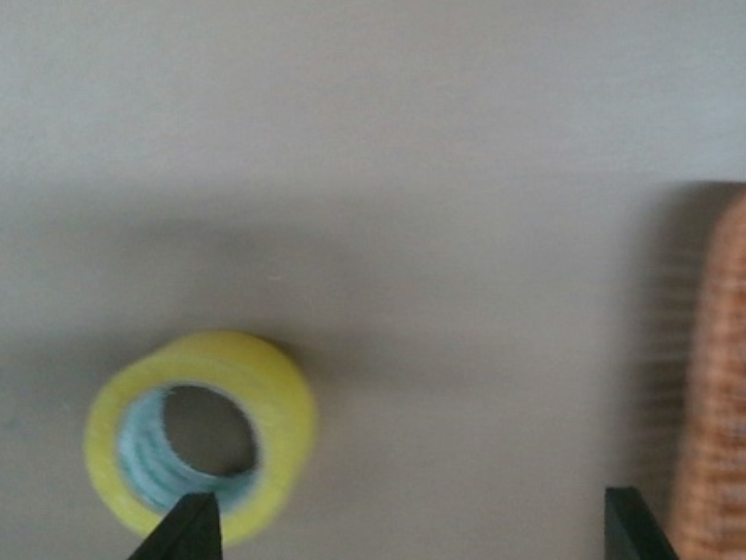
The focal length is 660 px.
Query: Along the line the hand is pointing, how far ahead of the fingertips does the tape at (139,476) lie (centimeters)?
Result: ~18.1 cm
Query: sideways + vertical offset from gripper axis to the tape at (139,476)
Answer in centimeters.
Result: 15.9 cm to the left, 7.7 cm down
